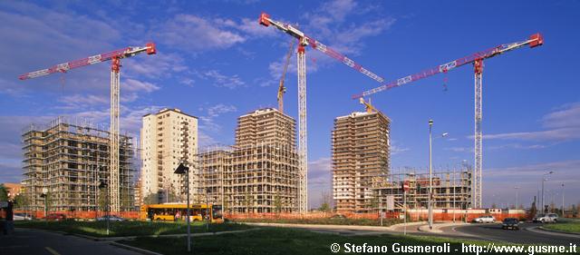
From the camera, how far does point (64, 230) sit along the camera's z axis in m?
40.1

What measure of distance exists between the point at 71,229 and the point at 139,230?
907cm

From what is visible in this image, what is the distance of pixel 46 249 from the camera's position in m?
24.2

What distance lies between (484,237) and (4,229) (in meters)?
38.2

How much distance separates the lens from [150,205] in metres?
69.6

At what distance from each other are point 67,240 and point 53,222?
27.5 m

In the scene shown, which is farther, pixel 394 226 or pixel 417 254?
pixel 394 226

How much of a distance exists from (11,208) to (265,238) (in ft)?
80.2

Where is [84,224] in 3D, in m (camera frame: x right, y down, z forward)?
(-21.34, 10.08, 46.47)

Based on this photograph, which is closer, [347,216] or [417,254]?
[417,254]

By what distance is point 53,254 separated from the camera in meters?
21.5

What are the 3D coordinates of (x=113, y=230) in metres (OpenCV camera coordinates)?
(-14.44, 8.47, 36.62)

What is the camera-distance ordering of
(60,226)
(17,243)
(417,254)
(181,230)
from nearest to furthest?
(417,254) < (17,243) < (181,230) < (60,226)

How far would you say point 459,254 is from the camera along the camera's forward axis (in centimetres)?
1834

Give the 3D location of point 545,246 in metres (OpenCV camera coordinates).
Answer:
(13.25, 6.17, 23.22)

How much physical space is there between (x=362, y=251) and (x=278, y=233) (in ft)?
40.3

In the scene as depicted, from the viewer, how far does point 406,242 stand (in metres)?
23.0

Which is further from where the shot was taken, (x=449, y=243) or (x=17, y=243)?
(x=17, y=243)

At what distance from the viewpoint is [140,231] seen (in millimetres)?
34031

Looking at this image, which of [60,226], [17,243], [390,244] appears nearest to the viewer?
[390,244]

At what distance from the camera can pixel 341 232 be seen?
38625 millimetres

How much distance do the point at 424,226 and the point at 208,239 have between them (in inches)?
1281

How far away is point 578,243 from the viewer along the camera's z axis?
91.2 ft
